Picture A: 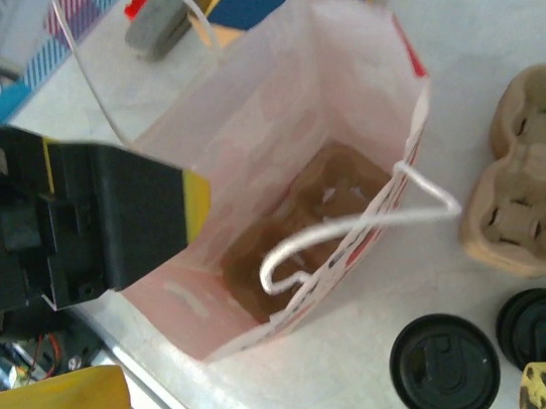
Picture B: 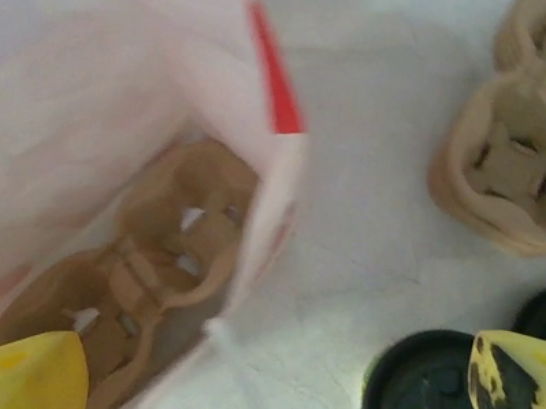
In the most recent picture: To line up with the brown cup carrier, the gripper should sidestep left.
